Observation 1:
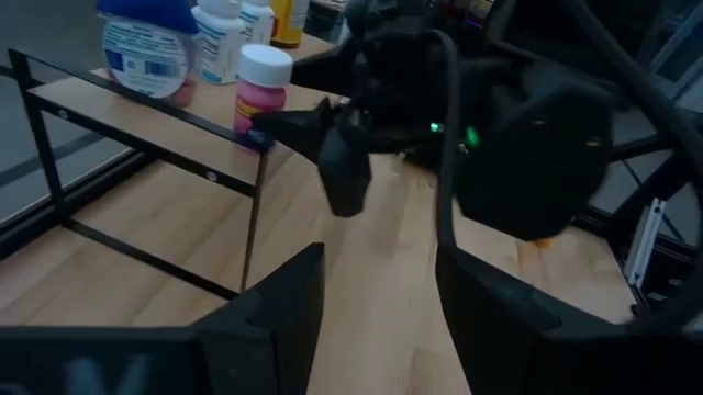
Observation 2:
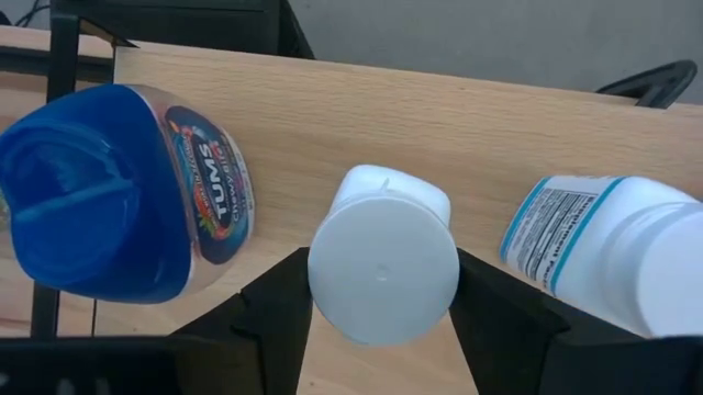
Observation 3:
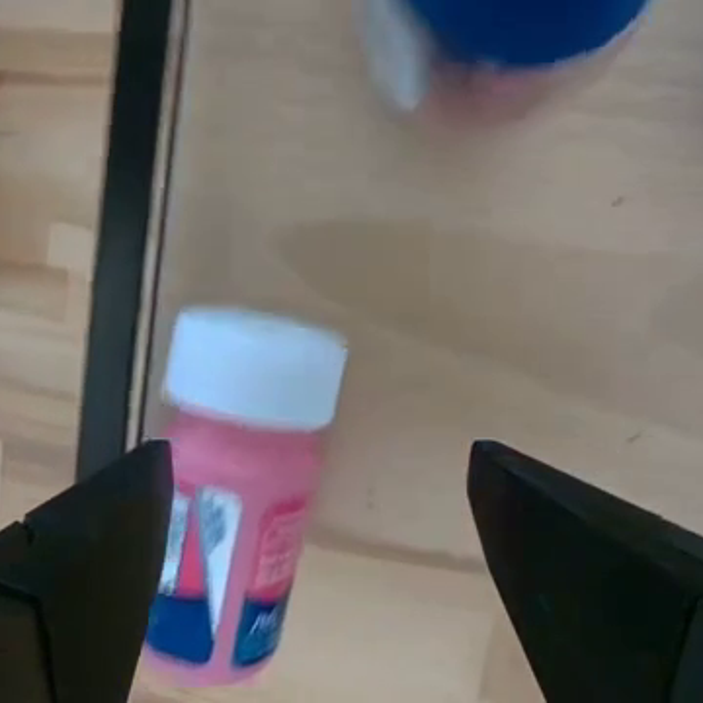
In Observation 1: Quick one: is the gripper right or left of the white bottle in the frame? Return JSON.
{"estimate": "right"}
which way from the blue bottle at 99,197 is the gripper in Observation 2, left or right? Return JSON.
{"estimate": "right"}
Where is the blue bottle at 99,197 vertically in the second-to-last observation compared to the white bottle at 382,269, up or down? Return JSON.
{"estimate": "up"}
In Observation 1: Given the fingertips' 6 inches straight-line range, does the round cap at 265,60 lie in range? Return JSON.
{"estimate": false}
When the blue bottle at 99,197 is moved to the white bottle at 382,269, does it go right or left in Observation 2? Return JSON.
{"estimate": "right"}
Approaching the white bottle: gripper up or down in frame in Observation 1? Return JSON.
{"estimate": "up"}
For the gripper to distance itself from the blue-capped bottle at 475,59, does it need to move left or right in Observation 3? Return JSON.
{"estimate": "left"}
